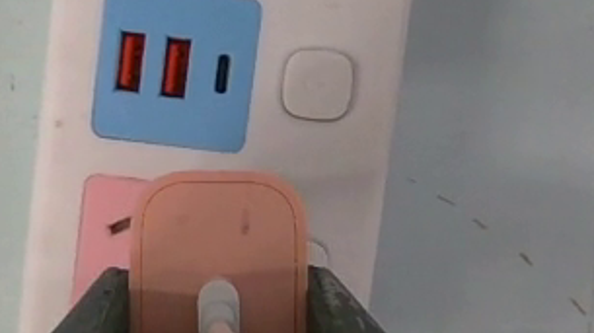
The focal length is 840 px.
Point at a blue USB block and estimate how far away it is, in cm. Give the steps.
Position in the image: (178, 34)
Endpoints: (99, 57), (254, 77)
Span in pixels = sqrt((254 - 99)^2 + (77 - 57)^2) = 156 px
True span ≈ 3.4 cm
Depth = focal length * true span / span in pixels = 840 * 3.4 / 156 = 18.3 cm
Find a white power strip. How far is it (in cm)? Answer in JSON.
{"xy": [224, 59], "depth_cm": 18.3}
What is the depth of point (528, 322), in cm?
22.2
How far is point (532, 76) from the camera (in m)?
0.217
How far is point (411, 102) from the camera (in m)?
0.216
